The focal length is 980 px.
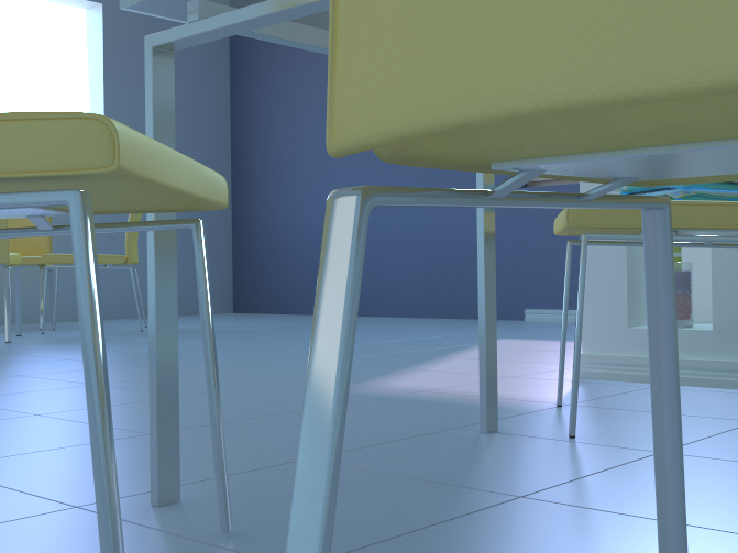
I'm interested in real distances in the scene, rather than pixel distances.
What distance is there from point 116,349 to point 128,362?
0.61 meters

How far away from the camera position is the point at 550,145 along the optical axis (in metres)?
0.46

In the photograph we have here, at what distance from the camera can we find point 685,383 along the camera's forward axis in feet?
7.17

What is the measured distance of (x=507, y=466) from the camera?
52.7 inches

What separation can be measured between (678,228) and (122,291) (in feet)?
17.1

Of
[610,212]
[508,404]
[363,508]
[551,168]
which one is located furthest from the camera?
[508,404]

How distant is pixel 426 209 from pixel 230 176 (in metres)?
1.84

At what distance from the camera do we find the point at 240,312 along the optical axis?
22.5 feet

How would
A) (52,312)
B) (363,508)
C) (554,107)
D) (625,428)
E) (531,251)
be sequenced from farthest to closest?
(52,312) > (531,251) > (625,428) > (363,508) > (554,107)

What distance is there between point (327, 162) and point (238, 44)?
4.12ft

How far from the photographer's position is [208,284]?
1.03 meters

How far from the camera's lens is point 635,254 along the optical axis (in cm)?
233

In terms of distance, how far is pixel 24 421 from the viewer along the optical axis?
1888mm

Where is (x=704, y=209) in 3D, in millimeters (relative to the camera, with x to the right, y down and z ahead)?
(531, -106, 1510)

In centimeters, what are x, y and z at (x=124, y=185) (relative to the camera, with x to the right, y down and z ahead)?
(-18, -7, 74)

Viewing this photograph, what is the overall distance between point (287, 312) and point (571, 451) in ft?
16.9

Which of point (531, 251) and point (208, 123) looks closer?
point (531, 251)

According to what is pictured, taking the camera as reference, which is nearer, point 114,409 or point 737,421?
point 737,421

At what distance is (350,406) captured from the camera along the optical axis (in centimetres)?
199

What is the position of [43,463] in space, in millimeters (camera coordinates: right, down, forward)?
(-472, 272, 1461)

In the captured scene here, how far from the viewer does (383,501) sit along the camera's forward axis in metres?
1.15

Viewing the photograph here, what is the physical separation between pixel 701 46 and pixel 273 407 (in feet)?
5.66

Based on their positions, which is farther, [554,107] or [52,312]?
[52,312]
